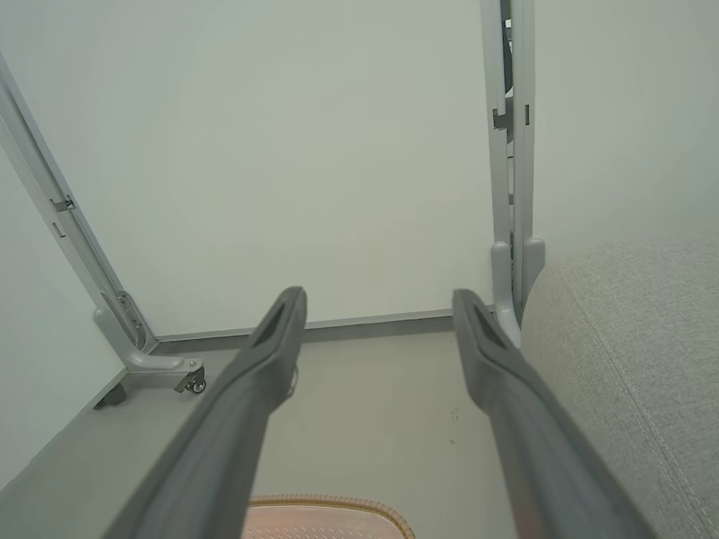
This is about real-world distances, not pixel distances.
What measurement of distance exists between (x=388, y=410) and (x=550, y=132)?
24.19 inches

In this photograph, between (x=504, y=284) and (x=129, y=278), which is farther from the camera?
(x=129, y=278)

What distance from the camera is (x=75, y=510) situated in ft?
2.260

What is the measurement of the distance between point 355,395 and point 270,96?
0.634m

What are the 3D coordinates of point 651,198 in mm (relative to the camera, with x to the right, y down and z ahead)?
(557, -136, 678)

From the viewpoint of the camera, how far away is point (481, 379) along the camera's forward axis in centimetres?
8.6

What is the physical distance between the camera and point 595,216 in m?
0.710

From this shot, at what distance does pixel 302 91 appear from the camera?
69.4cm

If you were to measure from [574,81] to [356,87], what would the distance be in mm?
382

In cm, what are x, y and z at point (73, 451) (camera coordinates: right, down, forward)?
(-66.1, 42.1, 82.9)

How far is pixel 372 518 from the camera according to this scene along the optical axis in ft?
1.400

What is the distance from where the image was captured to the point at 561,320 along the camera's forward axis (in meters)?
0.409

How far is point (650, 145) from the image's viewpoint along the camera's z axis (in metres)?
0.639

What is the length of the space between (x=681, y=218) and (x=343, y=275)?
69.3 centimetres

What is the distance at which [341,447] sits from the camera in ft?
2.243

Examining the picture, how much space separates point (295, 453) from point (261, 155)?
0.596m

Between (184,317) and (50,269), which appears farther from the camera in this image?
(184,317)

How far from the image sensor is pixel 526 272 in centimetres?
77.1

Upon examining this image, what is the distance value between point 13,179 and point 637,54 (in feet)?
3.827

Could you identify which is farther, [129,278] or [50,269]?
[129,278]

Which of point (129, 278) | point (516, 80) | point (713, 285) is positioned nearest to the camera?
point (713, 285)

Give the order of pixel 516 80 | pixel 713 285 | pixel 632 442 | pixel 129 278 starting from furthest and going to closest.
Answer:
pixel 129 278, pixel 516 80, pixel 713 285, pixel 632 442

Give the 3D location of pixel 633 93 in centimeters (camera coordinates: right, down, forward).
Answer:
(47.2, -30.2, 60.9)
